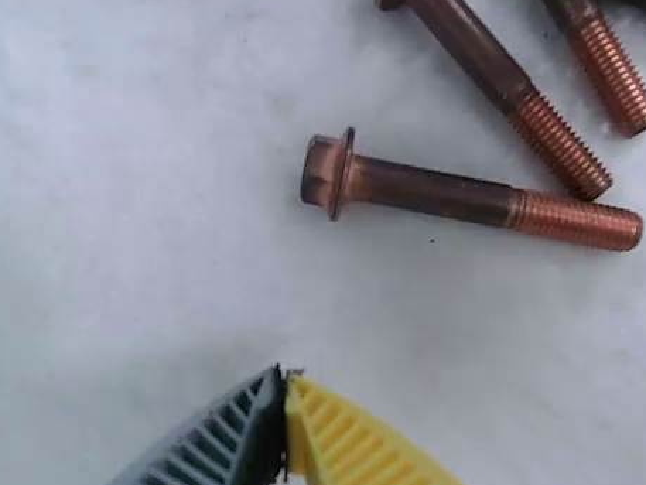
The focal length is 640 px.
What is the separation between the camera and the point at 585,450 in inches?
5.31

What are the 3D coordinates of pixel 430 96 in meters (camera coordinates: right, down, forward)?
(0.026, -0.035, 0.155)

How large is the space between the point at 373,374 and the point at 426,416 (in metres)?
0.015

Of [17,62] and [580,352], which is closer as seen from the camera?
[580,352]

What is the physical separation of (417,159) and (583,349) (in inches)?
2.25

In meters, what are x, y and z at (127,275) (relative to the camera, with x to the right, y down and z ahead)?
(-0.045, 0.008, 0.149)

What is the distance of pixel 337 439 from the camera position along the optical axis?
0.107 metres

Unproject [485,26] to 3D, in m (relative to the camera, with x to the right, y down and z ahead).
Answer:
(0.037, -0.049, 0.149)

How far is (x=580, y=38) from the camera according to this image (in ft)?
0.482

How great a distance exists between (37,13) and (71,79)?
21mm

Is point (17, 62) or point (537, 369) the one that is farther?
point (17, 62)

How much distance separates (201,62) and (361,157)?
0.050 meters

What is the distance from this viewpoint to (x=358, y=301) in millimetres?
145

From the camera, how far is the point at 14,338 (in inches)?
5.78

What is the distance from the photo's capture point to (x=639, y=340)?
140 millimetres

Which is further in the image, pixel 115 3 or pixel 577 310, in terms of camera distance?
pixel 115 3

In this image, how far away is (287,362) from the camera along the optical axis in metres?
0.143

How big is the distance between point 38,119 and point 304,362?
8.8 centimetres

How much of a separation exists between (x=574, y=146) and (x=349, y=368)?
0.070 m

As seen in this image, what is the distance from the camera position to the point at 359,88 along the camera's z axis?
0.157 metres

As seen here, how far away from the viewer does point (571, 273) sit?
0.144 meters
